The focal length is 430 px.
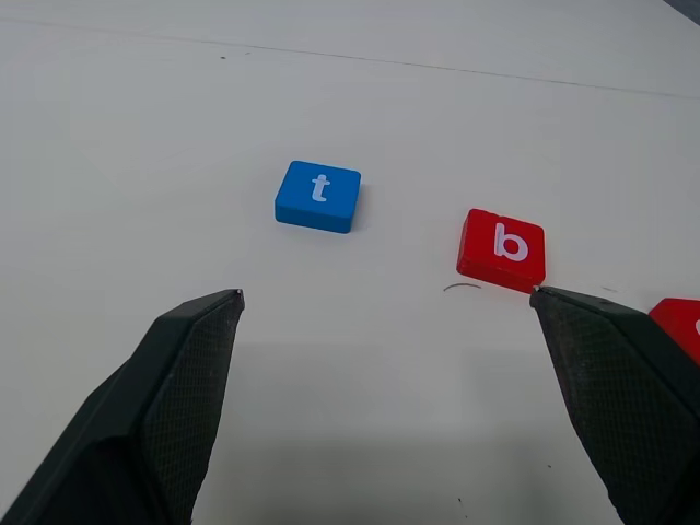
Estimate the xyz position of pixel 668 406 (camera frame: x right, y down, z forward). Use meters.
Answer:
(0.046, 0.021, 0.061)

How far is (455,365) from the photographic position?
143 millimetres

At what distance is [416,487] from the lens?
11.8 cm

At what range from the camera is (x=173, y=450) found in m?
0.066

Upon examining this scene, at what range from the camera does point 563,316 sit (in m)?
0.091

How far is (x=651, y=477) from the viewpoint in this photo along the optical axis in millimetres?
64

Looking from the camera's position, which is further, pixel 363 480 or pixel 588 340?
pixel 363 480

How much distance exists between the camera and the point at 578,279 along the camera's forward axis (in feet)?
0.577

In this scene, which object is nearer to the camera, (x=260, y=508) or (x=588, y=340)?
(x=588, y=340)

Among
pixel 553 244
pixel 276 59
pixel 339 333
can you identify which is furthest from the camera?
pixel 276 59

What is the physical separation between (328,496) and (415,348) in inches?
2.14

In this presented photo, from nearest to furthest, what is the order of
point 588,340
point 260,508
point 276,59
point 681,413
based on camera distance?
point 681,413 < point 588,340 < point 260,508 < point 276,59

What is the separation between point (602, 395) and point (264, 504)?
80 mm

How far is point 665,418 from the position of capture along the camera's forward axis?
61mm

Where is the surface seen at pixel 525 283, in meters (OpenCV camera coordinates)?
(0.068, 0.008, 0.163)

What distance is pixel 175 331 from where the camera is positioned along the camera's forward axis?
7.3cm

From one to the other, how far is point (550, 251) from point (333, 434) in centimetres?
12.3

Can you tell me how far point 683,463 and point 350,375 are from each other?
8.7cm

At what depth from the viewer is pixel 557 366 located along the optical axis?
0.093m

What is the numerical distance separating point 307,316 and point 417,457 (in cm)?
5.6

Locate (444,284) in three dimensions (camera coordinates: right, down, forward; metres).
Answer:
(0.038, 0.009, 0.168)

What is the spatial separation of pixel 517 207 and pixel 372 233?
0.074 m
